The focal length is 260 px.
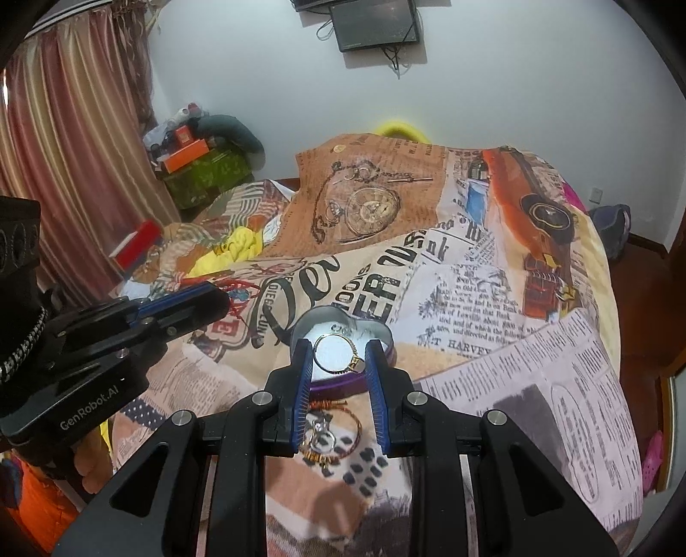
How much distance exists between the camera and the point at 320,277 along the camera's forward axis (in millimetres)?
384

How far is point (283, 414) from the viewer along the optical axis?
0.073 metres

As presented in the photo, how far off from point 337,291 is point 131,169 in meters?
1.843

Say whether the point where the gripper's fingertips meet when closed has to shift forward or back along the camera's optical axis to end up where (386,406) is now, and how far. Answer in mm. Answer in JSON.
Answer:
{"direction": "back", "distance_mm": 54}

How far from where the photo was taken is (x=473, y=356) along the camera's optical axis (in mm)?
231

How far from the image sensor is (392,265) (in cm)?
34.6

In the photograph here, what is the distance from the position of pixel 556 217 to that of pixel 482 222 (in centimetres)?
20.5

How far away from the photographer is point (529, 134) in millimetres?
898

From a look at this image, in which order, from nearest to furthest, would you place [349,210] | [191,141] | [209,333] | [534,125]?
[209,333] < [349,210] < [534,125] < [191,141]

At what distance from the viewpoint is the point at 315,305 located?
352mm

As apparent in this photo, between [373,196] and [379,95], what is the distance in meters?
0.929

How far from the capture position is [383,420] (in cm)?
7.1

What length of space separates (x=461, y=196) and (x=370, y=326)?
396 mm

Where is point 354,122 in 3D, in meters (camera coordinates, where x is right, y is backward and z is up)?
(0.106, -1.260, 0.883)

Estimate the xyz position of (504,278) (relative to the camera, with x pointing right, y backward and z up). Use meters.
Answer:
(0.215, -0.287, 0.006)

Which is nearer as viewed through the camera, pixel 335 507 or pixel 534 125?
pixel 335 507

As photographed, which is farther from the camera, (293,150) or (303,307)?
(293,150)

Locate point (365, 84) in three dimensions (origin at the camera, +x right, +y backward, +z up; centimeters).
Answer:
(15.8, -106.9, 101.9)

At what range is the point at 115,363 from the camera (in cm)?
7.2

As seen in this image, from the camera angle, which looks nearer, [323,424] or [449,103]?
[323,424]

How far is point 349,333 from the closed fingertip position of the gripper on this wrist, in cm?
13.8

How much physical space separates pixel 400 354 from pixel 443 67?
1.323 meters

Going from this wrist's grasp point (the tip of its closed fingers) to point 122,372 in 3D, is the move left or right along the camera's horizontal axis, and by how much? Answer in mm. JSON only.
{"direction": "left", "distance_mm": 84}

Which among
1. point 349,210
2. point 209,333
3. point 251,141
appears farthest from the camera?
point 251,141

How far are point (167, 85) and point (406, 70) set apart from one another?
5.802 ft

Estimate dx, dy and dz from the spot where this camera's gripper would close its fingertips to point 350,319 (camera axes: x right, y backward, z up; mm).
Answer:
(15, -139, 0)

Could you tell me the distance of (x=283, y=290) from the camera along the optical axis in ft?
1.188
